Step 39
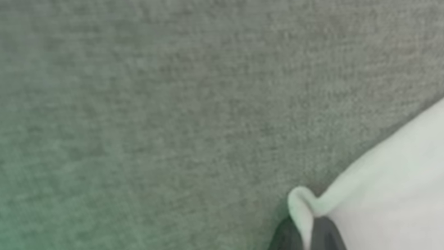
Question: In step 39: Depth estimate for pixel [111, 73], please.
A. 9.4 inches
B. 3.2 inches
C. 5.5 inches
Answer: B.

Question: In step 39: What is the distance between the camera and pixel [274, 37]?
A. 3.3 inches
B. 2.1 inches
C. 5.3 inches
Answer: A.

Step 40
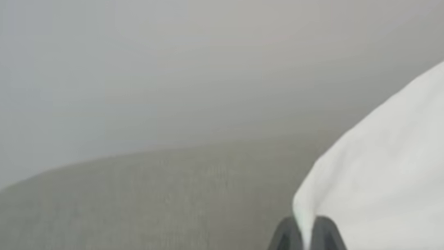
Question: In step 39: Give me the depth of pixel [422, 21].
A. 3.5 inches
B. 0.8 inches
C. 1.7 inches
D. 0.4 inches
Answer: A.

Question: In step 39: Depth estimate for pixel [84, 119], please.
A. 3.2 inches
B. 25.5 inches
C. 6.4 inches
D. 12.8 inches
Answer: A.

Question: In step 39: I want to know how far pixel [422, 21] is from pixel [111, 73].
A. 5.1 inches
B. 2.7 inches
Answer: B.

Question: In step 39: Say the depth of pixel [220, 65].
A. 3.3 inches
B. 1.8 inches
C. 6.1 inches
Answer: A.

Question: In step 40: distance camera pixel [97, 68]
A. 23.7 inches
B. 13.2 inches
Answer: A.

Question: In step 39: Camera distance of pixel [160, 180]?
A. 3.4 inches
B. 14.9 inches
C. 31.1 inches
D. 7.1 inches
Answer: A.

